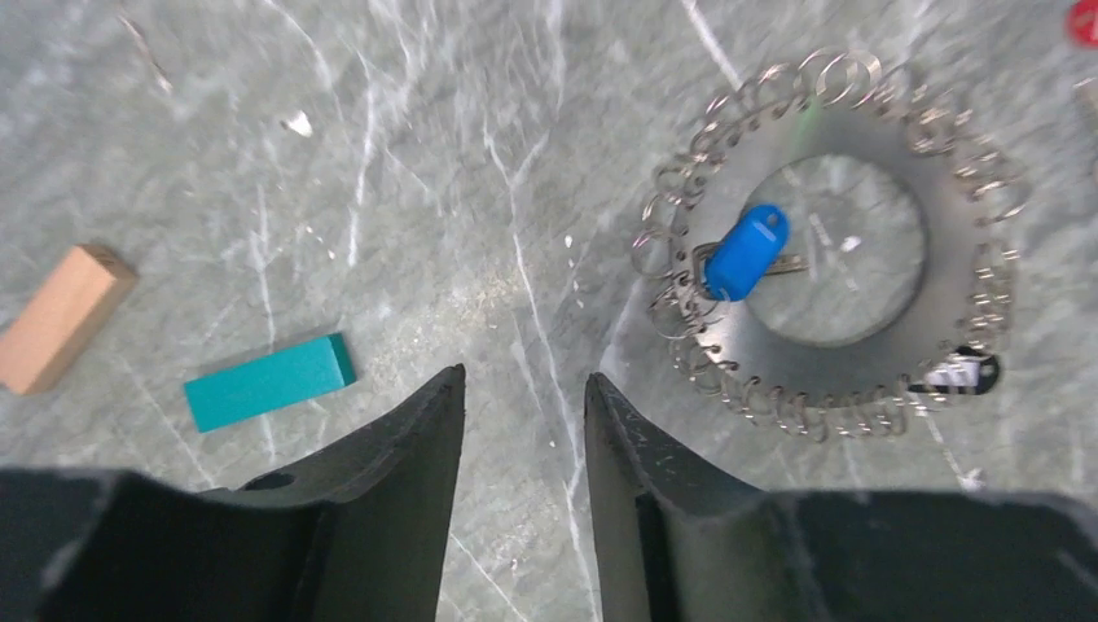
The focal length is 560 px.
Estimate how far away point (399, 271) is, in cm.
26.3
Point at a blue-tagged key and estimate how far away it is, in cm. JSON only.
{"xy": [752, 245], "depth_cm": 24.4}
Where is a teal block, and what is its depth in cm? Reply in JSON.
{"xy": [307, 369], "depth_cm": 25.6}
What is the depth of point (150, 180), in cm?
26.6
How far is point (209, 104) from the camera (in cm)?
26.2
